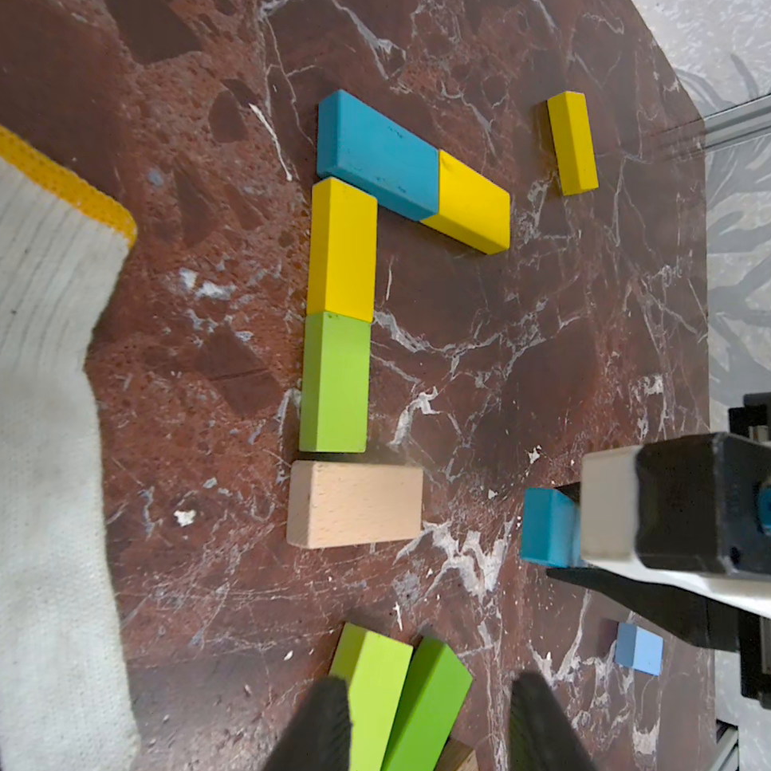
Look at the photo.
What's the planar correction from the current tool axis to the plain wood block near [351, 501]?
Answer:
Aligning the claw with the plain wood block near [351, 501] in gripper coordinates takes 3.0 centimeters left and 3.8 centimeters down.
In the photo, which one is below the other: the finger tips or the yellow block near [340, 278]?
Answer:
The finger tips appear below the yellow block near [340, 278] in the photo.
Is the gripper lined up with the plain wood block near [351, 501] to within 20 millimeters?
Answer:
Nope
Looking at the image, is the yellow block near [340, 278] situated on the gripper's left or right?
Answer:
Left, no doubt.
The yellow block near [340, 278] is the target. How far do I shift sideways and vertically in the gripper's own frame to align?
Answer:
The sideways and vertical offset from the gripper's axis to the yellow block near [340, 278] is 3.5 centimeters left and 3.2 centimeters up.
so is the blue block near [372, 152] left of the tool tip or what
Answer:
Yep
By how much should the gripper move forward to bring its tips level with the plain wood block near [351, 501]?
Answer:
The plain wood block near [351, 501] is 10.5 centimeters ahead.
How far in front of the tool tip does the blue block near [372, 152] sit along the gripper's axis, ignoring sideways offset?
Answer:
Estimated 17.8 centimeters.
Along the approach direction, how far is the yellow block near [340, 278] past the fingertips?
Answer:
Close to 14.4 centimeters.
